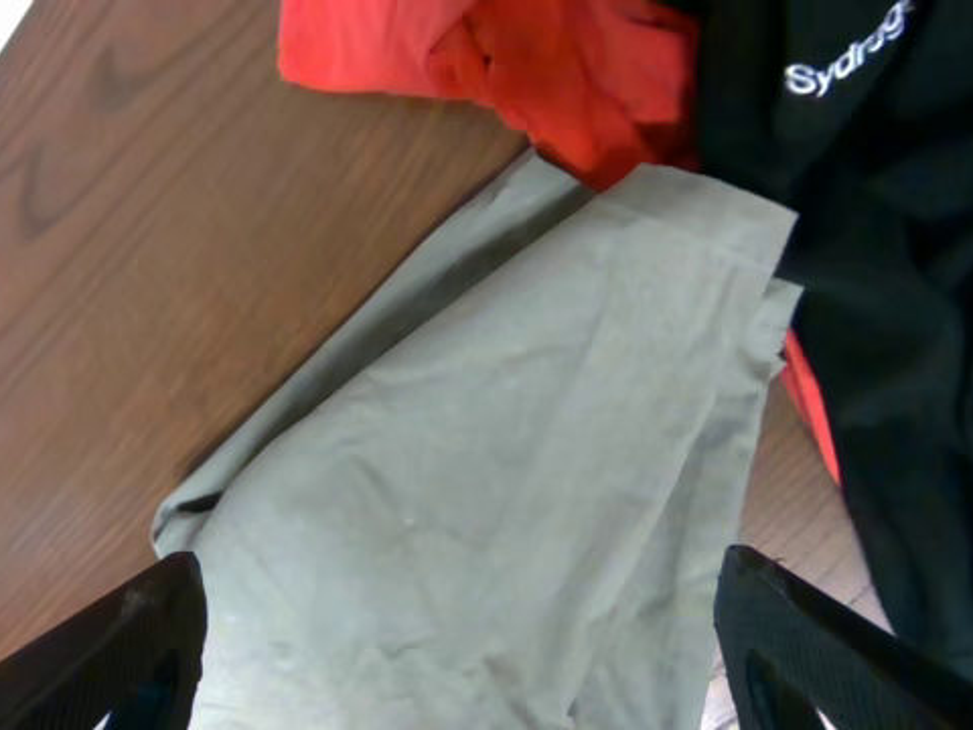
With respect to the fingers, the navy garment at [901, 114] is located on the right.
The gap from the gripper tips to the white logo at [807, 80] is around 7.3 inches.
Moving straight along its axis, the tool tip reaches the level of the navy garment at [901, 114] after 5.4 inches.
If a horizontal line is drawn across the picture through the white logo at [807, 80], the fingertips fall below it.
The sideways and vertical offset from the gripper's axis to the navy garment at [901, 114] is 5.2 inches to the right and 2.3 inches up.
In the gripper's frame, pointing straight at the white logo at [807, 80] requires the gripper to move up.
